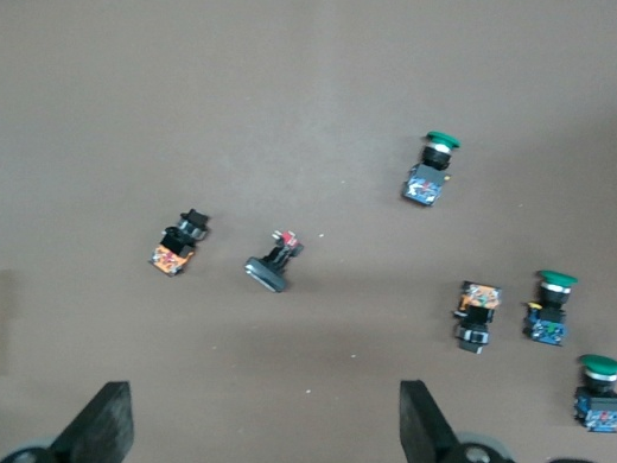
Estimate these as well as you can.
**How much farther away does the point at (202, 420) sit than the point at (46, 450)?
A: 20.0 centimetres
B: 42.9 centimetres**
B

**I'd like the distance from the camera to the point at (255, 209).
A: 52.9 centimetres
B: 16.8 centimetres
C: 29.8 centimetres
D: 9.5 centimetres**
A

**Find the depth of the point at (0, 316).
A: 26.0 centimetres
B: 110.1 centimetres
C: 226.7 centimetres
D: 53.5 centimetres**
D

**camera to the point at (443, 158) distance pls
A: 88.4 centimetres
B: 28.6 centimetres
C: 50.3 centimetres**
C

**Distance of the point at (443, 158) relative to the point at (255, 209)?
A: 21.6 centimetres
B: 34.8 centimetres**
A

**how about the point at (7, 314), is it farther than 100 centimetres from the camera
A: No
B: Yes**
A

